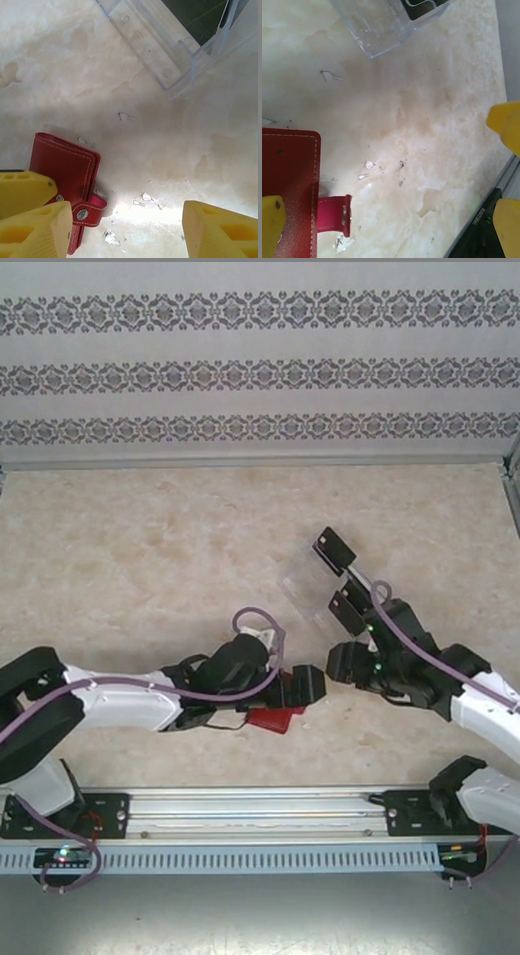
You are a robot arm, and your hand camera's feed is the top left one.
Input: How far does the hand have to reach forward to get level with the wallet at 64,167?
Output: About 93 millimeters.
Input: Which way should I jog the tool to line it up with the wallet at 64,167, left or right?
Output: Left.
